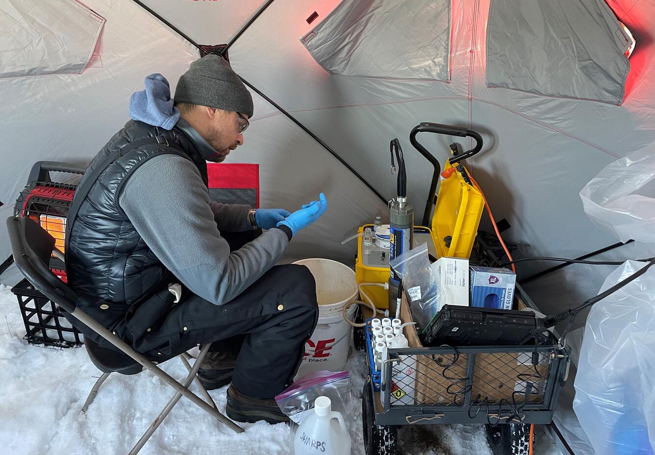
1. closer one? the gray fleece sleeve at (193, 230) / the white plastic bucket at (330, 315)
gray fleece sleeve
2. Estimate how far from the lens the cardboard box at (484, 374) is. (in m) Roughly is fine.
1.7
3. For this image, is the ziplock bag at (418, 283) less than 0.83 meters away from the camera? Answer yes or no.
No.
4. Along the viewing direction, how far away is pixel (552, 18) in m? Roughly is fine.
2.0
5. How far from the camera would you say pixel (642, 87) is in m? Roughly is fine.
1.9
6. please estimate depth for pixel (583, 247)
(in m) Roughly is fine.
2.1
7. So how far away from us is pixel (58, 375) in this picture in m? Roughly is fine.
2.2
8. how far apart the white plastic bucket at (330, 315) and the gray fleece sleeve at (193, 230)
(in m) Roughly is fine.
0.6
